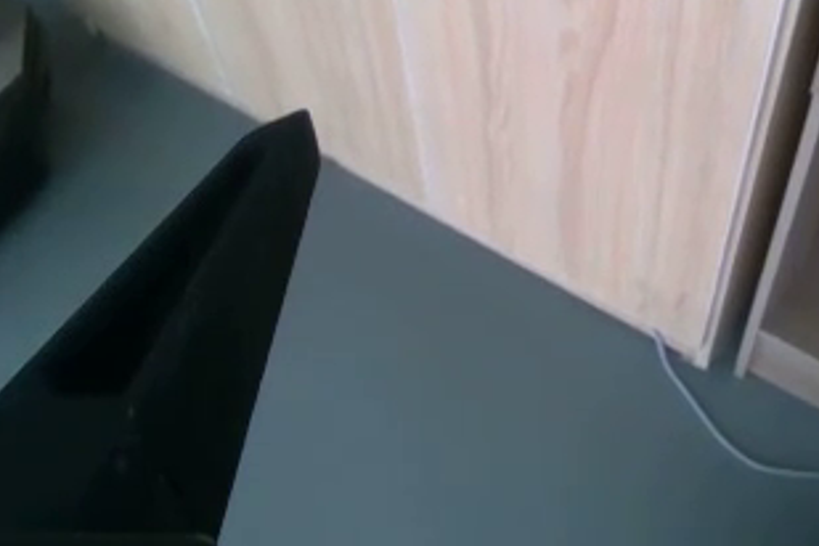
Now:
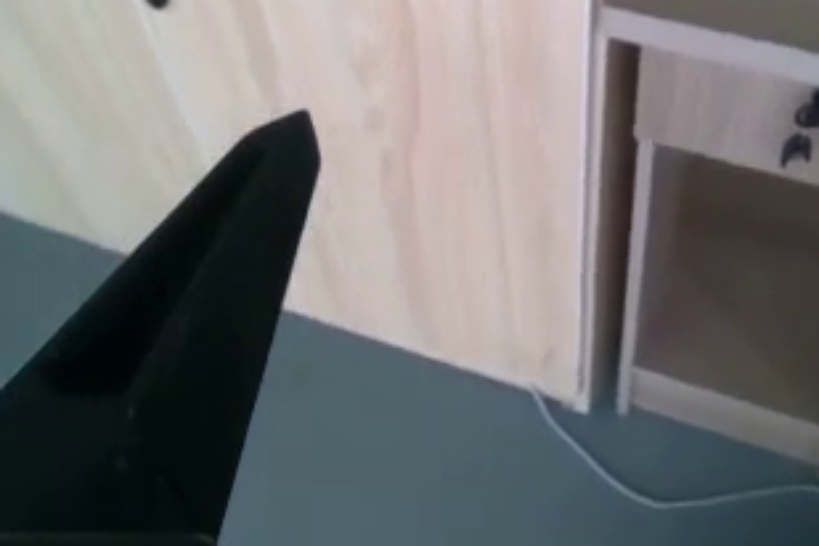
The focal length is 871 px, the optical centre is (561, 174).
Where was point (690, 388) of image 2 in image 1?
[811, 361]
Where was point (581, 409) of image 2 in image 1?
[700, 364]
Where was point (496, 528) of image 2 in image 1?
[603, 454]
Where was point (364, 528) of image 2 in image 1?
[482, 428]
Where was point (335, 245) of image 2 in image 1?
[503, 161]
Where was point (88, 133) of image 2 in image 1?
[307, 27]
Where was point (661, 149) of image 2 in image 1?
out of view
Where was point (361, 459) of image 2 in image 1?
[489, 367]
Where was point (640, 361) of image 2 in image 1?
[767, 325]
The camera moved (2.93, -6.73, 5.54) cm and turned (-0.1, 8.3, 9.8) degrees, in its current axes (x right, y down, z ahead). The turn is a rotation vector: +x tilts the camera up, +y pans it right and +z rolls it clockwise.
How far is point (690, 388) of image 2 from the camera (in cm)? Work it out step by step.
Match in image 1: (811, 361)
Lens distortion: small
With the camera's turn undone = (811, 361) rotated by (0.1, -8.3, -9.8) degrees = (706, 320)
Parallax in y = 320 - 388 = -68 px
Pixels from centre = 320 - 174 = 146 px
Depth = (focal length · move down - pixels from centre · move ahead) / parallax = (871 · (-6.73) - 146 · 5.54) / (-68) = (-5861.83 - 808.84) / (-68) = -6670.67 / (-68) = 98.1 cm
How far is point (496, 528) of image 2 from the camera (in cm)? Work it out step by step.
Match in image 1: (603, 454)
Lens distortion: small
With the camera's turn undone = (603, 454) rotated by (0.1, -8.3, -9.8) degrees = (524, 452)
Parallax in y = 452 - 528 = -76 px
Pixels from centre = 452 - 174 = 278 px
Depth = (focal length · move down - pixels from centre · move ahead) / parallax = (871 · (-6.73) - 278 · 5.54) / (-76) = (-5861.83 - 1540.12) / (-76) = -7401.95 / (-76) = 97.4 cm
